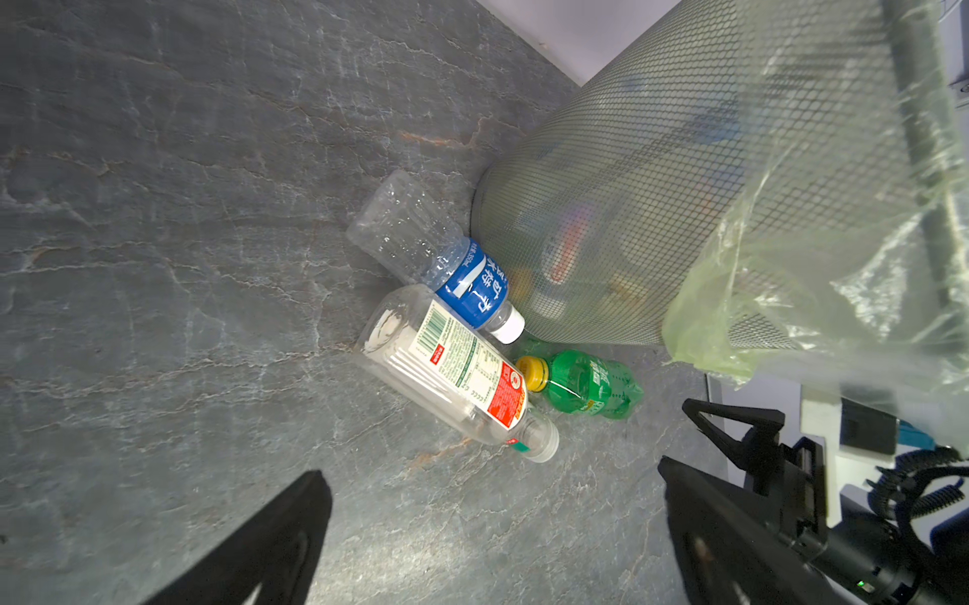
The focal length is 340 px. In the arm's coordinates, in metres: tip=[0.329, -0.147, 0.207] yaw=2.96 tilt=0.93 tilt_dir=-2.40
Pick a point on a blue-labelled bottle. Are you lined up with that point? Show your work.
Blue-labelled bottle: pixel (472, 278)
Going straight down, the gripper lands at: (319, 425)
Gap right in the picture ≈ 0.082 m
Gap up in the picture ≈ 0.100 m
Picture right, in the arm's axes = (cos(yaw), sin(yaw)) = (cos(2.96), sin(2.96)) = (-0.984, 0.181)
Picture up, in the arm's axes = (-sin(yaw), cos(yaw)) = (-0.181, -0.984)
Move = gap right × picture right + gap up × picture up = 0.082 × (-0.984, 0.181) + 0.100 × (-0.181, -0.984) = (-0.099, -0.084) m
New position = tip + move = (0.329, -0.147) + (-0.099, -0.084) = (0.230, -0.231) m
Length of the move = √((-0.099)² + (-0.084)²) = 0.130 m
Lined up (within 0.02 m)? 0.130 ≥ 0.02, so no
